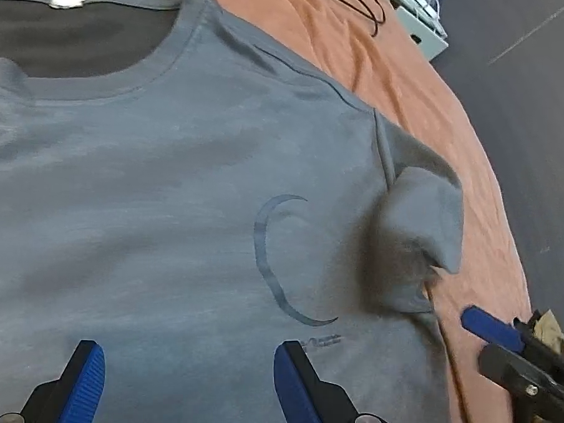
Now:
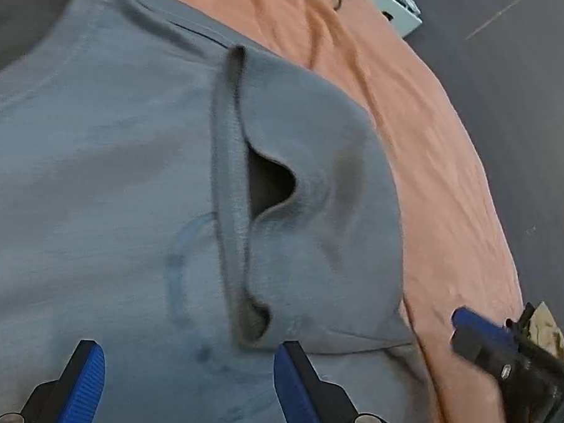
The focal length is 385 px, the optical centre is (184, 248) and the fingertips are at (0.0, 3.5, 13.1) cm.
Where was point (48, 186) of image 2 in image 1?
[165, 161]
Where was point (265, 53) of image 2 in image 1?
[320, 75]
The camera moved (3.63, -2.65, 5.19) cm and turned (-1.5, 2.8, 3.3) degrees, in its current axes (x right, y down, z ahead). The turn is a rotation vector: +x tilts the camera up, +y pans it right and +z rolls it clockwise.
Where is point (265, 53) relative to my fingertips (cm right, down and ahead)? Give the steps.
In image 1: (320, 75)
Lens distortion: too large to triangulate
Estimated depth ≈ 23.8 cm
Right of the camera ≈ 5.6 cm
Down from the camera ≈ -13.4 cm
Offset = (right, down, depth) − fingertips = (5.6, -13.4, 23.8) − (0.0, 3.5, 13.1) = (5.6, -16.9, 10.7) cm
Between the fingers? no
